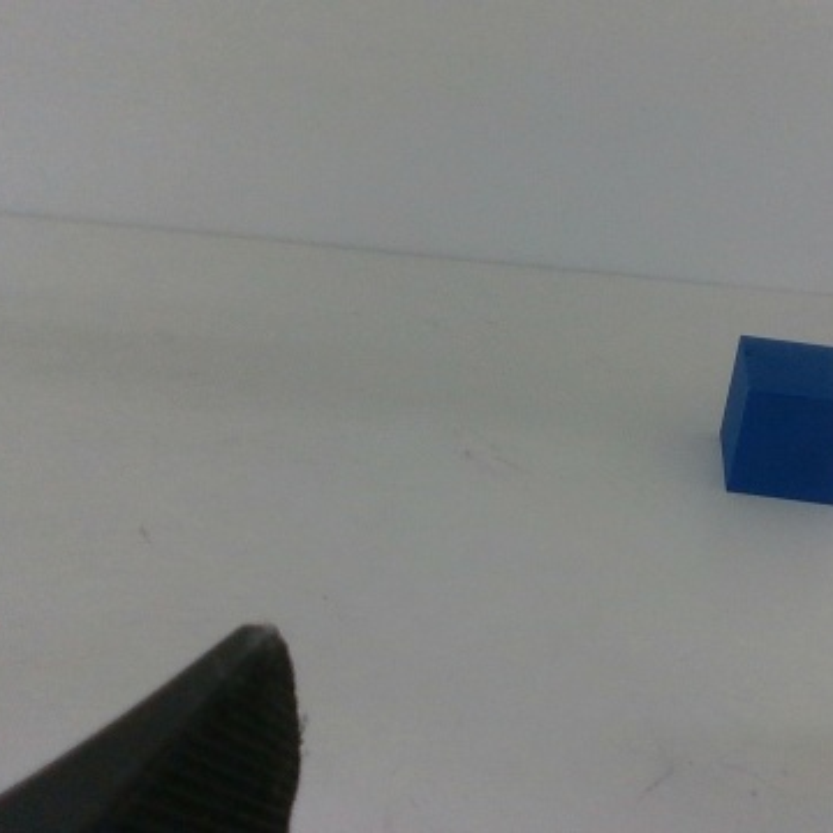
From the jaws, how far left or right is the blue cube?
Right 9 cm.
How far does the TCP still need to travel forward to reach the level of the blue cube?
31 cm.
